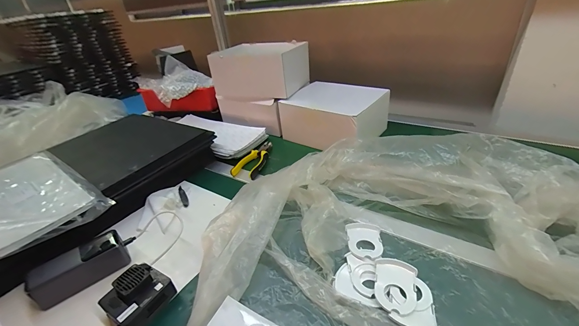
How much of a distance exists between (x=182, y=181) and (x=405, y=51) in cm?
145.9

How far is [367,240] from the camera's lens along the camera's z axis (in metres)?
0.454

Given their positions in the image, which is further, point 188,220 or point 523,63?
point 523,63

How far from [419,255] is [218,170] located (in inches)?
19.29

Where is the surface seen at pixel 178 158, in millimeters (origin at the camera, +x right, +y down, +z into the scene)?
(-262, -10, 642)

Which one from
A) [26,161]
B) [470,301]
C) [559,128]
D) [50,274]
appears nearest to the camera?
[470,301]

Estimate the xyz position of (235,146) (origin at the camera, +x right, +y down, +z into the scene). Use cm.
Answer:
(-14.4, -4.4, 72.1)

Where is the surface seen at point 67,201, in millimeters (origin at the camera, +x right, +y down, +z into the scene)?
(-406, 69, 497)

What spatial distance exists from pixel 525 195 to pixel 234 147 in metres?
0.596

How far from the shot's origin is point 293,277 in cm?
41.2

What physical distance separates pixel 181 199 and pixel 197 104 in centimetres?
46.9

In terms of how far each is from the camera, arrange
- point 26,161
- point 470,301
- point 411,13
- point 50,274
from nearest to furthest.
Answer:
point 470,301 < point 50,274 < point 26,161 < point 411,13

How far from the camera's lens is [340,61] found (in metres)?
1.855

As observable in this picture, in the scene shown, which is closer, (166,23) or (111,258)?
(111,258)

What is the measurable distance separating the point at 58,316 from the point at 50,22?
3.786 ft

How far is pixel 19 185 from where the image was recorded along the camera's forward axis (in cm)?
55.4

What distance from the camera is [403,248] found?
44.2 cm

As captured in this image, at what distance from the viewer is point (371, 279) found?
0.399 metres

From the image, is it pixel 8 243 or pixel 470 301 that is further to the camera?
pixel 8 243

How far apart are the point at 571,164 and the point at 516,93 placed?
2.139 feet

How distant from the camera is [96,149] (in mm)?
702

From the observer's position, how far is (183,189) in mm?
639

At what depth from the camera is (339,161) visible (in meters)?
0.577
